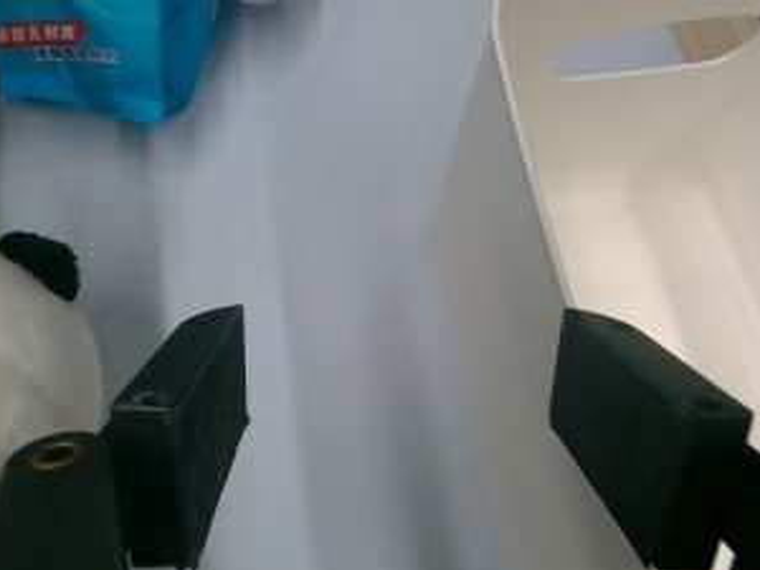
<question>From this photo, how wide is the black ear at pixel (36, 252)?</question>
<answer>0.6 inches.</answer>
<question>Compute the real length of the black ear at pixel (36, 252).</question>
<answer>1.2 inches.</answer>
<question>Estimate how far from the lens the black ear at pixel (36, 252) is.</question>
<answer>8.5 inches.</answer>
